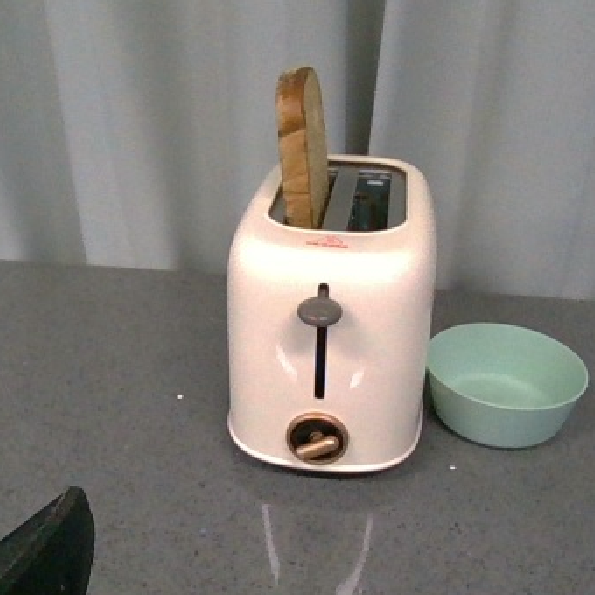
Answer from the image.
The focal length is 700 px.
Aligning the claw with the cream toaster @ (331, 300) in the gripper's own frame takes 0.01 meters to the right and 0.09 meters down.
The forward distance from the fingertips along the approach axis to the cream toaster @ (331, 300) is 0.27 meters.
